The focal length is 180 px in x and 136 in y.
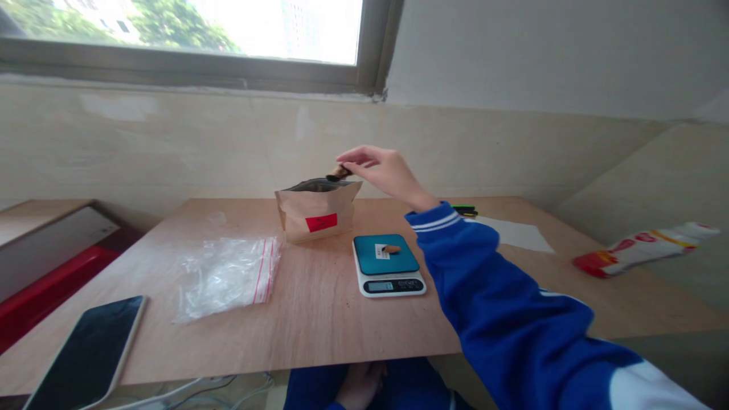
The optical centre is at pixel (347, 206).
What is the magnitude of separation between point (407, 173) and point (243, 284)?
1.197ft

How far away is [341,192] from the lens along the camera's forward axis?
34.7 centimetres

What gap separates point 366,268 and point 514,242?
43.7cm

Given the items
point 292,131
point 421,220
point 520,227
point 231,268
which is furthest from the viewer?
point 520,227

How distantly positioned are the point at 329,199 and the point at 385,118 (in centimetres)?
32.2

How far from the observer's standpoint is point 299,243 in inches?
18.06

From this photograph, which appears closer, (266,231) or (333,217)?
(333,217)

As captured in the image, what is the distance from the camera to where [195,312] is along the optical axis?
0.285 m

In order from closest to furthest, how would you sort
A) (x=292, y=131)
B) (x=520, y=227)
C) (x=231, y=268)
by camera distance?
1. (x=231, y=268)
2. (x=292, y=131)
3. (x=520, y=227)

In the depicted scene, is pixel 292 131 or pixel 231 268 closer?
pixel 231 268

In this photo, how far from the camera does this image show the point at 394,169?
8.98 inches

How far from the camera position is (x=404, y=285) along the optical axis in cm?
36.4

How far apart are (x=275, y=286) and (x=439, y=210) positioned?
0.355 m

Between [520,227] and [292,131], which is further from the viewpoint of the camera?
[520,227]

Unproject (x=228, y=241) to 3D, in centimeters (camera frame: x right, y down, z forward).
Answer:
(-25.1, 9.9, 38.3)

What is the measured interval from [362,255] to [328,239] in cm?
11.3

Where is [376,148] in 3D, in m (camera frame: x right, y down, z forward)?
(0.036, -0.099, 0.234)

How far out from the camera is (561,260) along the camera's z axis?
45.1cm

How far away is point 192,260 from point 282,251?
0.547 ft

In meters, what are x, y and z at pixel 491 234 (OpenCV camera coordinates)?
(0.160, 0.042, 0.203)

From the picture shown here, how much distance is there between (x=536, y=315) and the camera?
0.173 m

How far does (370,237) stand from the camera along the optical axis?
45.5 centimetres

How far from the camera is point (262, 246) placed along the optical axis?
1.289 feet
